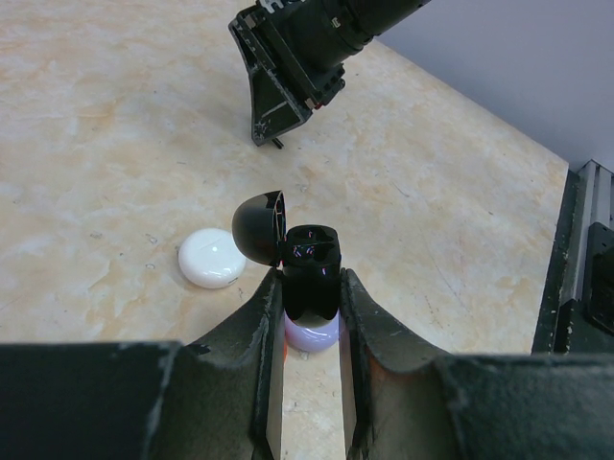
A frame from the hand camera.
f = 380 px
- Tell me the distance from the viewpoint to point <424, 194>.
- From the lens, point <424, 194> is about 442 mm away.
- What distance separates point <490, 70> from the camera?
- Point <490, 70> sits 673 mm from the camera.
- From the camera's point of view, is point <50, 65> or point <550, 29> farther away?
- Of the pair point <550, 29> and point <50, 65>, the one farther out is point <550, 29>.
